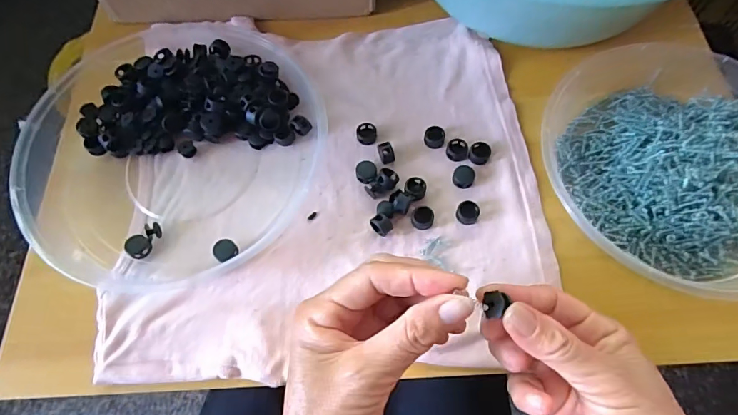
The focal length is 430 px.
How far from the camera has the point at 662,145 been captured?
316 mm

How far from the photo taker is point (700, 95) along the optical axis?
359 mm

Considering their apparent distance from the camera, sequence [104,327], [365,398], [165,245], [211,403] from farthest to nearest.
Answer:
[211,403] > [165,245] > [104,327] > [365,398]

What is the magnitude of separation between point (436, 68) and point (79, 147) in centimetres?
31.6

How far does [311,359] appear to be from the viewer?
0.210m

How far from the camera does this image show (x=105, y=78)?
1.242ft

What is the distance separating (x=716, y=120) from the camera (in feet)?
1.071

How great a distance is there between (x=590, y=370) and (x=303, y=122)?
269 millimetres

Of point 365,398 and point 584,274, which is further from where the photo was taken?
point 584,274

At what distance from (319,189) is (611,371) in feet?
0.760

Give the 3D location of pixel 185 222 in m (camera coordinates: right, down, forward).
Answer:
(-0.146, 0.012, 0.343)

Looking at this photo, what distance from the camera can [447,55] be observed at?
1.298 ft

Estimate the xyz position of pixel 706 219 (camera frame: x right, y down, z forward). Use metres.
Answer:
(0.237, 0.008, 0.302)

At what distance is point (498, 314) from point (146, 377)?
0.775ft

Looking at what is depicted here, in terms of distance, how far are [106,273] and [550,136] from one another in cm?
34.9

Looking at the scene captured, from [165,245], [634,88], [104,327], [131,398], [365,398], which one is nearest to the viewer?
[365,398]

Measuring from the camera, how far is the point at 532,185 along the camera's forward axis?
13.45 inches

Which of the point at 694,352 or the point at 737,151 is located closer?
the point at 737,151

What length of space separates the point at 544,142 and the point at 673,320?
208 mm

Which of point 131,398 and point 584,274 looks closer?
point 584,274

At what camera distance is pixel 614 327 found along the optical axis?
9.17 inches

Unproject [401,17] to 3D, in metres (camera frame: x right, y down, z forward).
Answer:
(0.032, -0.187, 0.424)

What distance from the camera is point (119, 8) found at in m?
0.416
